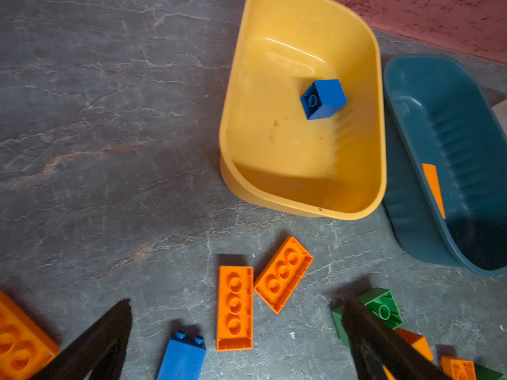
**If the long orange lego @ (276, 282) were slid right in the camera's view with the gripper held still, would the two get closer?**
no

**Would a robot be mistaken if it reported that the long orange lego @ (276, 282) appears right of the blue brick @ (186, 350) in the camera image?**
no

